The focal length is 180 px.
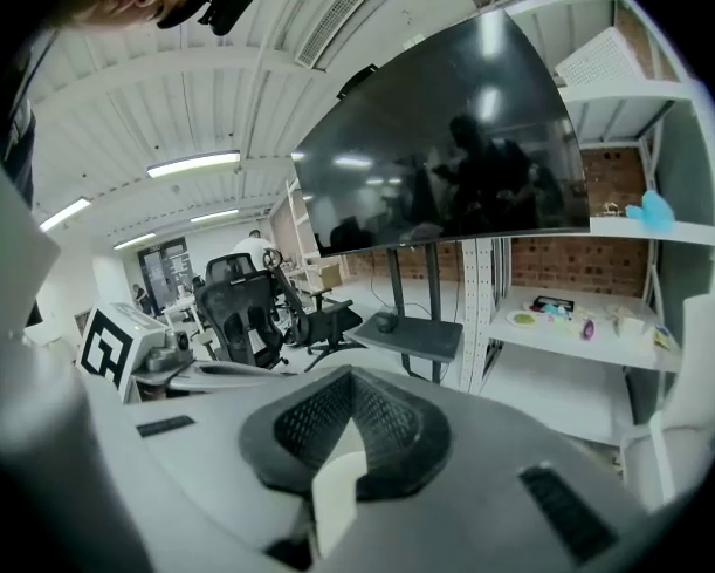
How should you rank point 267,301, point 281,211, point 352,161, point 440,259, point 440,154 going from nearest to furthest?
point 440,154, point 352,161, point 267,301, point 440,259, point 281,211

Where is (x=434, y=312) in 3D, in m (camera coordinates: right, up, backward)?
(0.358, -0.120, -0.780)

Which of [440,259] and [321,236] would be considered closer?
[321,236]

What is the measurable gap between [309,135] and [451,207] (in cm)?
82.2

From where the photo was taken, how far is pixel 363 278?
2072 mm

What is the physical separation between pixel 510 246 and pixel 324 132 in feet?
3.996

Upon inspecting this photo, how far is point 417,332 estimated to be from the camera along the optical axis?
2.405 ft

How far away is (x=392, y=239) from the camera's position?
0.681m

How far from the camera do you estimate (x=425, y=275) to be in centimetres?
156.2

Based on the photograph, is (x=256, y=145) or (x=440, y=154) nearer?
(x=440, y=154)

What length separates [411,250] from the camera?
1591 mm

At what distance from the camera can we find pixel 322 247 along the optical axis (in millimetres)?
1039

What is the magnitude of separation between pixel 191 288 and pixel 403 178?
4.593m

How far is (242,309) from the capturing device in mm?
1027

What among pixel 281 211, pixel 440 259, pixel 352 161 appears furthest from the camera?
pixel 281 211

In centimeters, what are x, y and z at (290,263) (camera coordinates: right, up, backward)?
(-171.1, 59.8, -436.3)

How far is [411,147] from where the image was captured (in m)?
0.475

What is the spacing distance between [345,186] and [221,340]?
3.786ft

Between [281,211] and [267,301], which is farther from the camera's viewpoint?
[281,211]

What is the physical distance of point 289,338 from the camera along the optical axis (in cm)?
198.3

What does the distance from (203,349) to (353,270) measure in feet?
8.755

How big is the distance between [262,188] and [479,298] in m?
4.647

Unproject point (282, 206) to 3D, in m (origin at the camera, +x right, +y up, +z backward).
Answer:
(-1.879, 1.997, -4.030)
